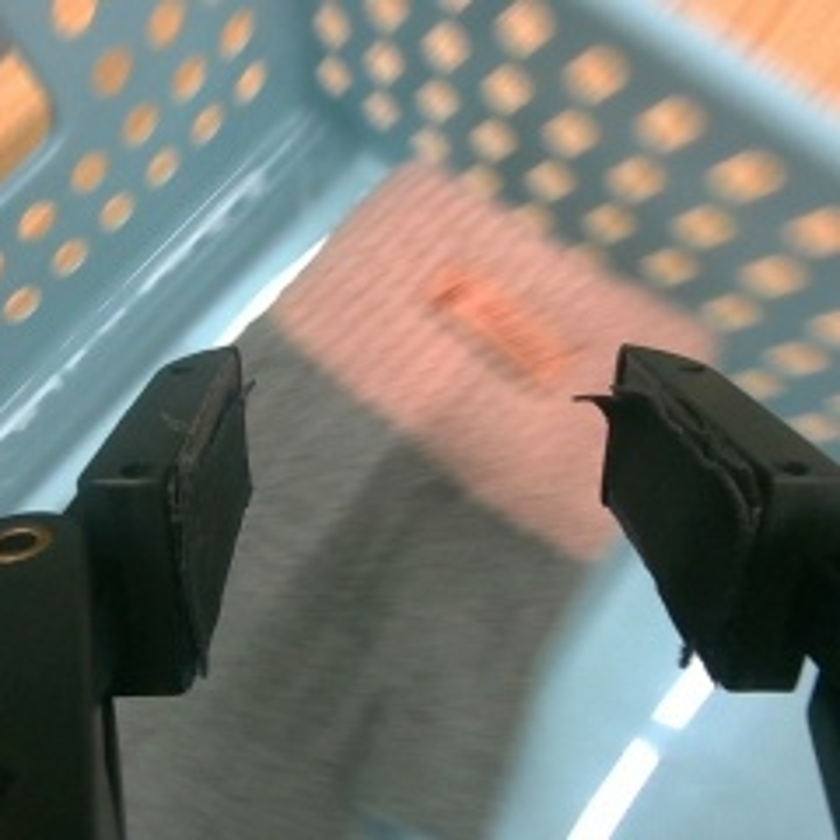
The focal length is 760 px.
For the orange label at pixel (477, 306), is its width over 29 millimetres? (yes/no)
no

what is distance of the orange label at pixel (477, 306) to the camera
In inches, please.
6.2 inches

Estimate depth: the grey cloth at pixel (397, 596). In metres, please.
0.156 metres

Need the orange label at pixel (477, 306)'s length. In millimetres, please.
33 millimetres

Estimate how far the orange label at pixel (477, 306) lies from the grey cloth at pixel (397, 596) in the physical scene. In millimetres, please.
62 millimetres

